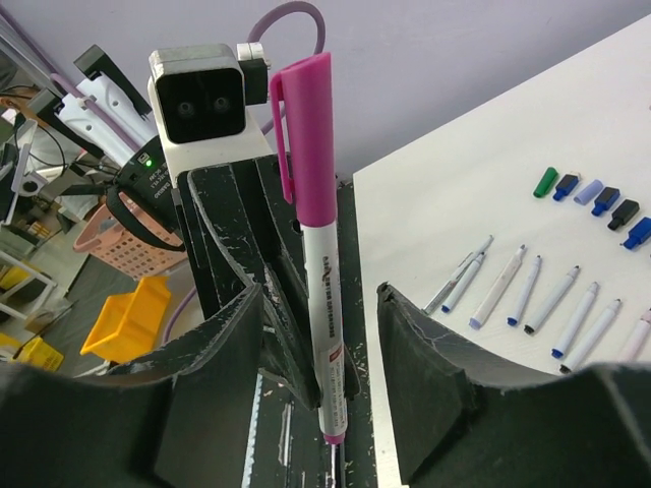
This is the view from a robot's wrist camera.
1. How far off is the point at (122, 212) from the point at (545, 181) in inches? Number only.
18
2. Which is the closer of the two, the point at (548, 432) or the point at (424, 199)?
point at (548, 432)
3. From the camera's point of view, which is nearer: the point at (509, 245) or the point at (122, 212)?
point at (122, 212)
